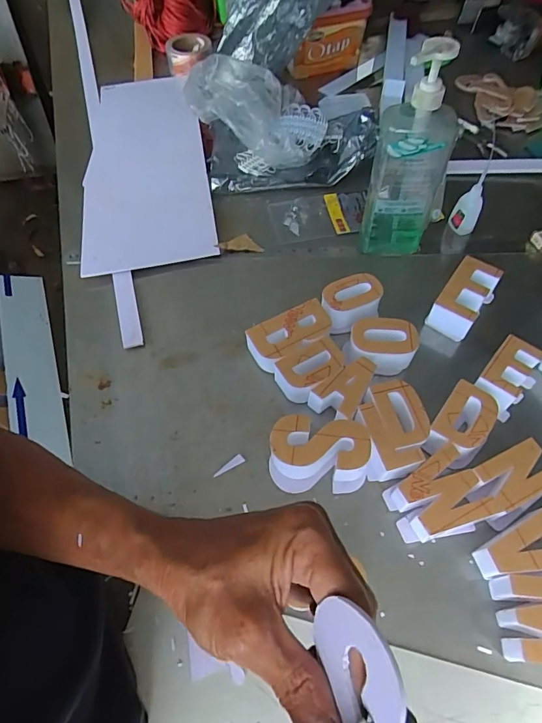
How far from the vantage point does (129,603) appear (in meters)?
0.451

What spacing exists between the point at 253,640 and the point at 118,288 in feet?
1.942

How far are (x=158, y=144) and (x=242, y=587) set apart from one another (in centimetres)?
83.6

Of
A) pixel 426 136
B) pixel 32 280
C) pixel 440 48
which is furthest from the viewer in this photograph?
pixel 32 280

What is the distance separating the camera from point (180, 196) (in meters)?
0.804

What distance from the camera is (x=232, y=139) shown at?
802 millimetres

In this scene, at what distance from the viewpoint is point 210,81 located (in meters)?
0.774

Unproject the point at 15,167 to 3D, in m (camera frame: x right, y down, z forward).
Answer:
(-1.048, -0.797, 1.786)

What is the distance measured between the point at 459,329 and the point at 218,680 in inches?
19.62

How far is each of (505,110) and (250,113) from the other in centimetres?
51.5

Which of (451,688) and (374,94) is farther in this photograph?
(374,94)

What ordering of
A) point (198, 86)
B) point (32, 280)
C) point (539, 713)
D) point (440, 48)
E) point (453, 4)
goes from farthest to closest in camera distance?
point (32, 280) → point (453, 4) → point (198, 86) → point (440, 48) → point (539, 713)

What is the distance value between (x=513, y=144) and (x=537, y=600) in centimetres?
86.8

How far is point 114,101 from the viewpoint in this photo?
3.101 ft

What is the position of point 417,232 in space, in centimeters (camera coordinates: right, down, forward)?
(22.8, -20.1, 67.9)

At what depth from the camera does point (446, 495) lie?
1.513 ft

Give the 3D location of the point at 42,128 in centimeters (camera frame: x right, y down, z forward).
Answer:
(-91.8, -93.7, 175.2)

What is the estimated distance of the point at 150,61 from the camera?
1.065 meters

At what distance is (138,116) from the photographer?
0.913m

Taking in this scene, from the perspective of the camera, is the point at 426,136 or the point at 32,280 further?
the point at 32,280

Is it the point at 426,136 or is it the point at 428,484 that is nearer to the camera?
the point at 428,484

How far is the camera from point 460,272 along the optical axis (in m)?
0.620

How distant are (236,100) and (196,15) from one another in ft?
1.472
